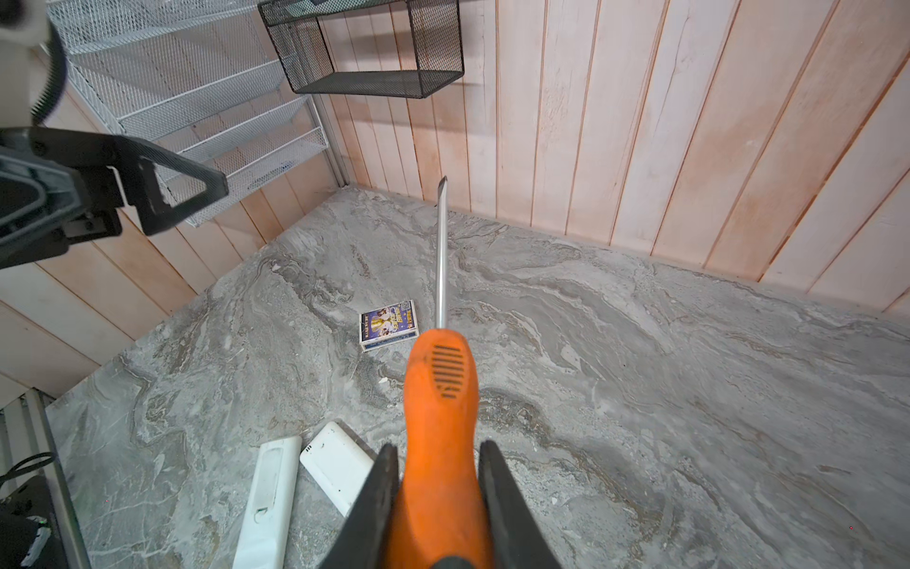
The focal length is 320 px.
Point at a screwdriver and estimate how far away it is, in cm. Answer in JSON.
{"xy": [440, 389], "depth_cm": 8.7}
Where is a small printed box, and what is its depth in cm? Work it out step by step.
Pixel: (387, 325)
Endpoints: (360, 332), (415, 316)
Size in pixels = sqrt((415 - 360)^2 + (332 - 316)^2) = 57 px
Real size ≈ 8.7 cm
Distance = focal length * real size / size in pixels = 320 * 8.7 / 57 = 48.8 cm
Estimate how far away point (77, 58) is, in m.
0.48
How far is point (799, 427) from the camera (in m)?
0.32
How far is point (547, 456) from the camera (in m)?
0.34
